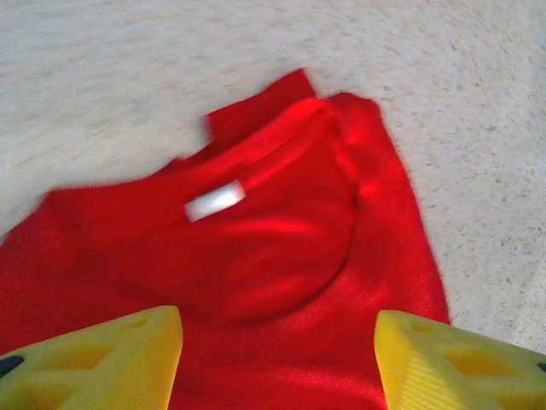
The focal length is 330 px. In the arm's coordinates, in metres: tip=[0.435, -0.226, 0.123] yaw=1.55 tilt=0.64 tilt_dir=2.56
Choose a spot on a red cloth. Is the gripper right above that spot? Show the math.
Red cloth: at (279, 281)
Where the gripper would land: (214, 275)
Offset right in the picture ≈ 0.036 m
Offset up in the picture ≈ -0.004 m
Picture right, in the arm's axes = (cos(yaw), sin(yaw)) = (cos(1.55), sin(1.55)) = (0.021, 1.000)
Picture up, in the arm's axes = (-sin(yaw), cos(yaw)) = (-1.000, 0.021)
Move = offset right × picture right + offset up × picture up = 0.036 × (0.021, 1.000) + (-0.004) × (-1.000, 0.021) = (0.005, 0.036) m
Goal = tip + move = (0.435, -0.226) + (0.005, 0.036) = (0.440, -0.190) m
Length of the move = √(0.005² + 0.036²) = 0.036 m
Lined up (within 0.02 m)? 0.036 ≥ 0.02, so no
